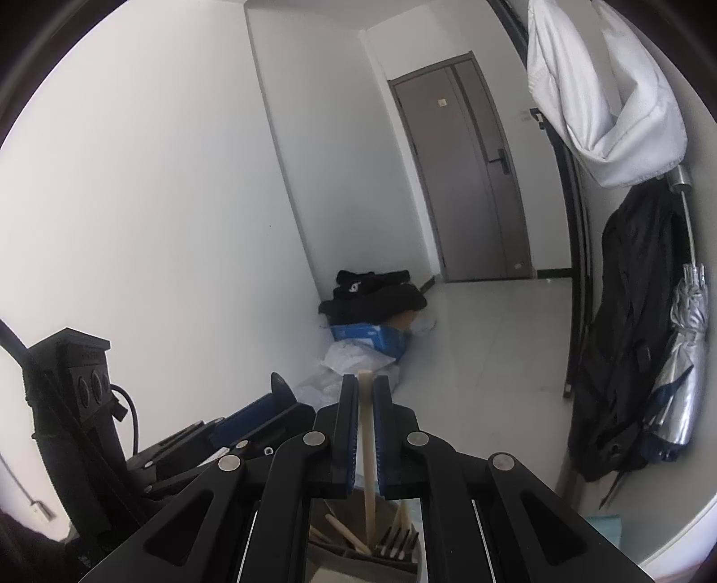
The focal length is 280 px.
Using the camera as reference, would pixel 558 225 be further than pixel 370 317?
Yes

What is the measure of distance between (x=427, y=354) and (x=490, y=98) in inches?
78.44

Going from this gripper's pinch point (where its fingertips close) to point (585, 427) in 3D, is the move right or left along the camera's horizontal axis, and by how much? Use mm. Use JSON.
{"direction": "right", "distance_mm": 316}

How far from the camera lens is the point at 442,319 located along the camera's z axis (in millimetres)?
1775

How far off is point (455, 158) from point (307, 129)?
1264mm

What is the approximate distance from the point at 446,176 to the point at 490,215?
490 mm

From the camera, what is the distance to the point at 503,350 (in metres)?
1.238

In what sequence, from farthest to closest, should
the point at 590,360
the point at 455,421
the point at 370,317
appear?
the point at 370,317
the point at 455,421
the point at 590,360

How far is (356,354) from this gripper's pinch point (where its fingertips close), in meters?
1.121

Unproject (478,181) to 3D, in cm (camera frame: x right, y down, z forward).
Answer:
(90.5, -104.8, 191.2)

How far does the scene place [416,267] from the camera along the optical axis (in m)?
2.219

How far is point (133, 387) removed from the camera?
2.177 feet

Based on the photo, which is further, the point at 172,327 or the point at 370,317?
the point at 370,317

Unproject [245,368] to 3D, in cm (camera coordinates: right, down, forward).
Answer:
(-48.7, 22.7, 103.0)

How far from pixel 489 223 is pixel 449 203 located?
14.86 inches

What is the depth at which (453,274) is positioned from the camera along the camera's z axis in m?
2.413

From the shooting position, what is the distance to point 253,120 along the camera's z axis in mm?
998

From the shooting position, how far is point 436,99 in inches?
68.69

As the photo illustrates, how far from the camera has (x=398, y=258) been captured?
2008mm

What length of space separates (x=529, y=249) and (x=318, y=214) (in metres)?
1.656

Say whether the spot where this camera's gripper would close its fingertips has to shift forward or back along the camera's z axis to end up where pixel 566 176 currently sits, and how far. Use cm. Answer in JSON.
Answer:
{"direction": "forward", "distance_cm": 40.2}

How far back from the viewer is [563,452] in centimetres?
60.5

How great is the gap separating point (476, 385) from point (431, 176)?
179.9 centimetres

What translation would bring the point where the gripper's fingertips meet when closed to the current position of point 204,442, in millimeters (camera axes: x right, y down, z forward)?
(-109, 50, 16)

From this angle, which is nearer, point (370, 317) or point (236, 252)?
point (236, 252)

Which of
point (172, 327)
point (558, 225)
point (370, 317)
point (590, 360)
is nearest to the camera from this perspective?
point (590, 360)

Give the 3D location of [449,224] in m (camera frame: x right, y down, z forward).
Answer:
(0.719, -0.760, 2.232)
